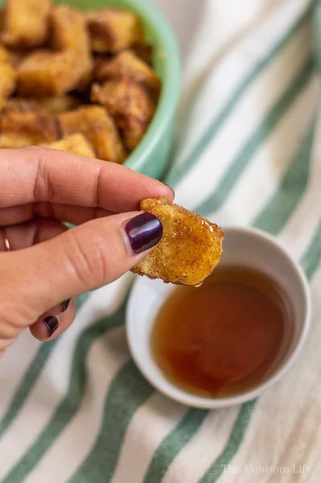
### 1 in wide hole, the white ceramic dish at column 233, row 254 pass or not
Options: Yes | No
No

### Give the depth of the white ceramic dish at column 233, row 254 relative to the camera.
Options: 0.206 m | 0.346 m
0.346 m

